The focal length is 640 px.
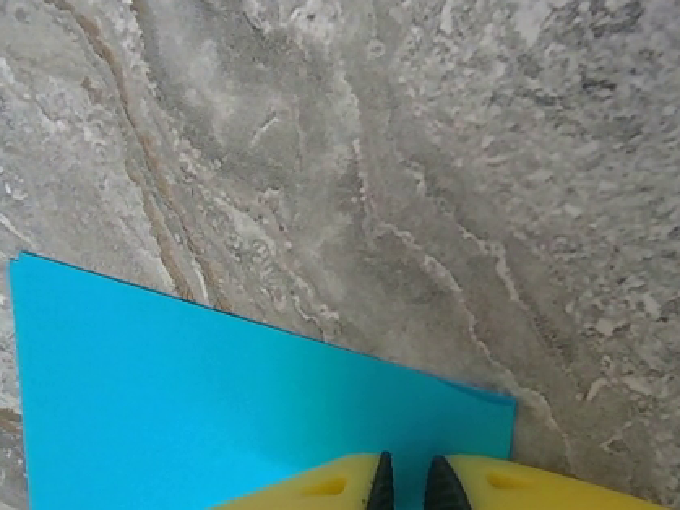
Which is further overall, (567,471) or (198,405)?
(198,405)

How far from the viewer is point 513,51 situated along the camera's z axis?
0.237ft

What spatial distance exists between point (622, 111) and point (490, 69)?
0.64 inches

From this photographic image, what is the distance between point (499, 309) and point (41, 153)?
0.082m

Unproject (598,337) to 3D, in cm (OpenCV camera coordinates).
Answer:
(3.2, 1.0, 7.6)

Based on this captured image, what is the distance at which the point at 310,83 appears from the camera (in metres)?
0.086

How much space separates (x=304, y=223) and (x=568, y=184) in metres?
0.038

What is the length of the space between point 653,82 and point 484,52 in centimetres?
2.0

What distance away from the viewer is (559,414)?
81mm

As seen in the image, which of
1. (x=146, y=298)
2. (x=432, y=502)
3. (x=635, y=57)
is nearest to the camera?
(x=635, y=57)

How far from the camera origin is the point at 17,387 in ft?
0.437

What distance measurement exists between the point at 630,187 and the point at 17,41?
3.90 inches

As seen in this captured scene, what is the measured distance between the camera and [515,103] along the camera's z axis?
7.4 cm

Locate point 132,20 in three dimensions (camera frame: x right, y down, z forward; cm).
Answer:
(-3.1, -3.5, 9.7)

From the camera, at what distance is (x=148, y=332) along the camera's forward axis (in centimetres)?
11.1

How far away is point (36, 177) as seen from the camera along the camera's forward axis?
115 millimetres

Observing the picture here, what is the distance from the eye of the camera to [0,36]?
0.111 metres

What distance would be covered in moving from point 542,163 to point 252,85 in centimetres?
4.2

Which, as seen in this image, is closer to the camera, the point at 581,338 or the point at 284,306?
the point at 581,338

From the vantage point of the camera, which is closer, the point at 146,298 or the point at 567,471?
the point at 567,471

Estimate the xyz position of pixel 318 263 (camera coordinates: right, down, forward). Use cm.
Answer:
(-0.3, 0.1, 9.3)

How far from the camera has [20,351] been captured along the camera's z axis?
0.129 meters

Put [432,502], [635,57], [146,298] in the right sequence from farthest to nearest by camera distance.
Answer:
[146,298] → [432,502] → [635,57]
